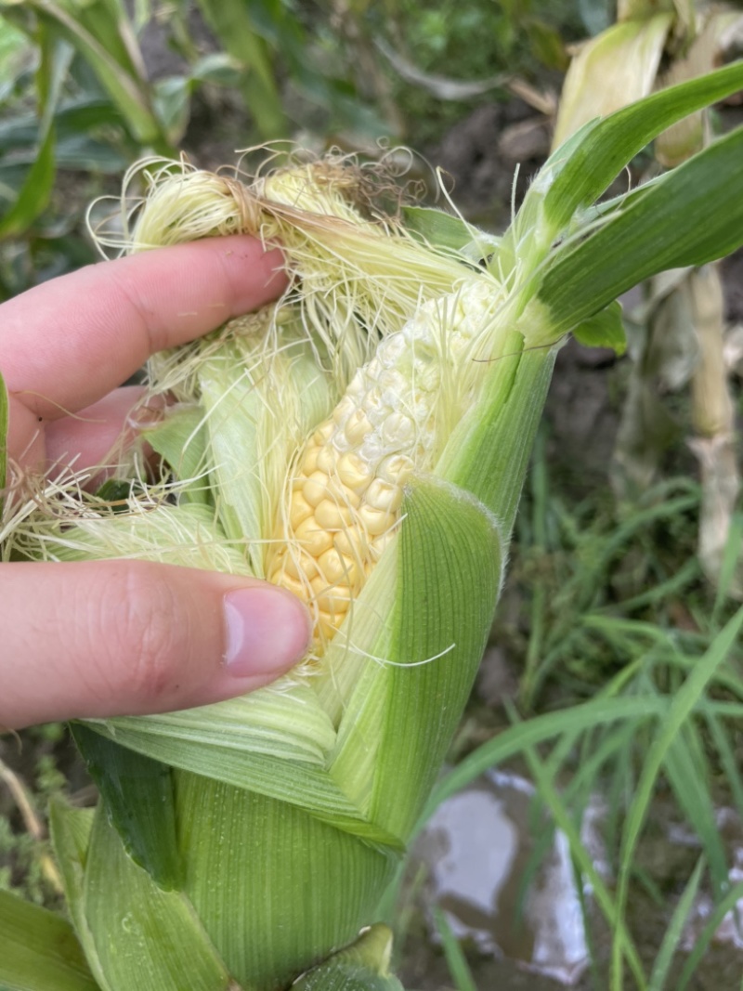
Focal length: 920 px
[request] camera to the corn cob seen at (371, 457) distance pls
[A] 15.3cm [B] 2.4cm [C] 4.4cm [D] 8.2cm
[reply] [A] 15.3cm
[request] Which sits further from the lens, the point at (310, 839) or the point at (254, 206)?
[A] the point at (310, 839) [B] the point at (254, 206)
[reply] [B] the point at (254, 206)
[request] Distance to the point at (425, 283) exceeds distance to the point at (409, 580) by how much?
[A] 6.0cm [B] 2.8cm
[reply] [B] 2.8cm
